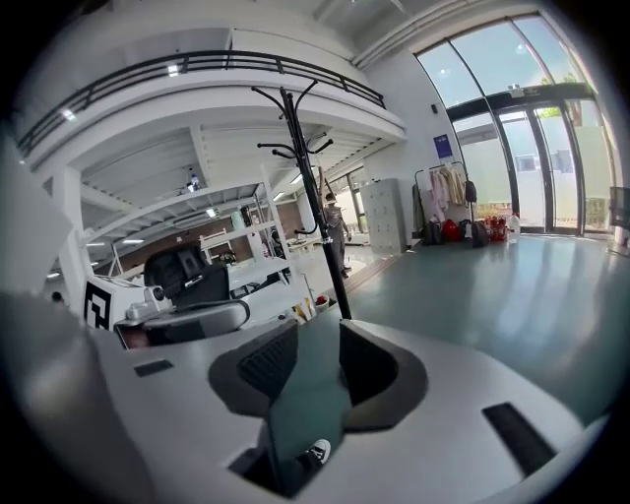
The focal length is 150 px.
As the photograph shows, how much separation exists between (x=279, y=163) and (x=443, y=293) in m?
4.122

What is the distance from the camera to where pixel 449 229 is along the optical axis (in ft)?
7.863

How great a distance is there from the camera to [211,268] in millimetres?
705

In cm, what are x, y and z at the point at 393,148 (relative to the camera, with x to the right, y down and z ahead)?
(189.9, -249.0, 298.7)

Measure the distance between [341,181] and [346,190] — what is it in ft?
1.408

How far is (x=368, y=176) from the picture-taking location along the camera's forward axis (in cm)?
391.2

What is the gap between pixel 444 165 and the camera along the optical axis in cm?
215.0

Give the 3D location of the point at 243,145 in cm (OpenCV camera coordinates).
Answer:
(-127.5, -184.8, 215.9)

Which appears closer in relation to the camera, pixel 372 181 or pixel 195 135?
pixel 195 135

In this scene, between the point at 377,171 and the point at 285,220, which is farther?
the point at 285,220

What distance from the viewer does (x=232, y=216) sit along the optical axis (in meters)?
1.248

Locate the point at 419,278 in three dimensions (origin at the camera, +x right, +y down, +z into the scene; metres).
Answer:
(1.440, 0.395, 1.796)

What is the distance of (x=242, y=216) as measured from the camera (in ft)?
4.295

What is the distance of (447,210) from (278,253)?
3348 mm

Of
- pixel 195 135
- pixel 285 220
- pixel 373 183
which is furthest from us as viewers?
pixel 285 220

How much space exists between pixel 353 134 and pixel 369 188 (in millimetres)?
1398

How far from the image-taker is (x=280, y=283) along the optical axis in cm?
201.5

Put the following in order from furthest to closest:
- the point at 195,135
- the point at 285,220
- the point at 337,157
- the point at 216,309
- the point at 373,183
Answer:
1. the point at 285,220
2. the point at 337,157
3. the point at 373,183
4. the point at 195,135
5. the point at 216,309

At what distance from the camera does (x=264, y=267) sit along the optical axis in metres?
1.536

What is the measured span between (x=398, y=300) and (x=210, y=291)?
5.815 ft

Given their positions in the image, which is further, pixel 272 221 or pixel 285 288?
pixel 285 288

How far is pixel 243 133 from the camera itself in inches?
72.63

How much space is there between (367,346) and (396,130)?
3.930 meters
